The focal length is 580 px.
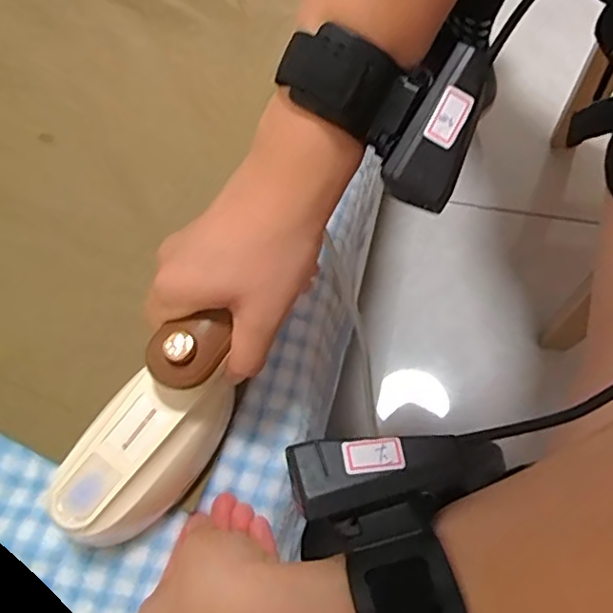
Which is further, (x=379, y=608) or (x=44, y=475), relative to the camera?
(x=44, y=475)

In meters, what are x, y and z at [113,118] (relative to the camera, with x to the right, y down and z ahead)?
(-0.143, -0.140, 0.432)

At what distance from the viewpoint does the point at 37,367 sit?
358 millimetres

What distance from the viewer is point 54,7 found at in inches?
19.00

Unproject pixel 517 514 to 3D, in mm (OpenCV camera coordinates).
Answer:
(77, 76, 212)

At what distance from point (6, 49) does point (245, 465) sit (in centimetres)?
38.5

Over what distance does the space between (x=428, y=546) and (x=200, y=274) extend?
154 mm

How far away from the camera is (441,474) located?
0.645 m

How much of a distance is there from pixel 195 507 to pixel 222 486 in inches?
0.75

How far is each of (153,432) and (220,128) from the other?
0.735 ft

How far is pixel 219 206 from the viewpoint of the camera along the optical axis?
0.936ft

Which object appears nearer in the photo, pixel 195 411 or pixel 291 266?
pixel 291 266

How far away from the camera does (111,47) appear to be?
46.2cm

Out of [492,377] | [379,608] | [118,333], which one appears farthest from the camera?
[492,377]

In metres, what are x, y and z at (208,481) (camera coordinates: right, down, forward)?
(-0.057, 0.102, 0.339)

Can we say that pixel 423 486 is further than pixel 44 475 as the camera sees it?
Yes

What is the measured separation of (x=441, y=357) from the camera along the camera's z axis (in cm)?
83.5

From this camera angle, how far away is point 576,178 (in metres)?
0.983

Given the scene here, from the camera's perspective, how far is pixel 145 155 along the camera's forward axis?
416mm

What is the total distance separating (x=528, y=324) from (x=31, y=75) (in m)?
0.680

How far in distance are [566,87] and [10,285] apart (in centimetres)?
87.5

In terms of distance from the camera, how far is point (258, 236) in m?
0.268

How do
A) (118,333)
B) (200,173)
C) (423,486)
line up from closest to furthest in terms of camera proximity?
(118,333)
(200,173)
(423,486)
